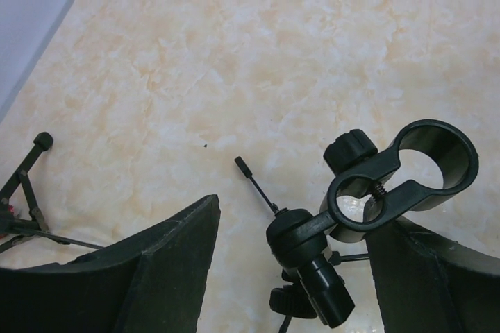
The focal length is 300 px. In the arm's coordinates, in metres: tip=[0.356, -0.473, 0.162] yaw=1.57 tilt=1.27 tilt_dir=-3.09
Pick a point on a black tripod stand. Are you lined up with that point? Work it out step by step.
Black tripod stand: at (6, 225)
Going straight down, the gripper lands at: (311, 246)
Error right in the image ≈ -0.253 m
Error up in the image ≈ 0.010 m
Image right, in the arm's axes = (cos(yaw), sin(yaw)) = (cos(1.57), sin(1.57)) = (0.001, 1.000)
Image up, in the arm's axes = (-sin(yaw), cos(yaw)) = (-1.000, 0.001)
Move = error right * image right + error up * image up = -0.253 * (0.001, 1.000) + 0.010 * (-1.000, 0.001) = (-0.010, -0.253) m
New position = tip + move = (0.356, -0.473) + (-0.010, -0.253) = (0.346, -0.726) m
Length of the move = sqrt((-0.010)^2 + (-0.253)^2) = 0.253 m
Lined up (within 0.02 m)? 0.253 >= 0.02, so no
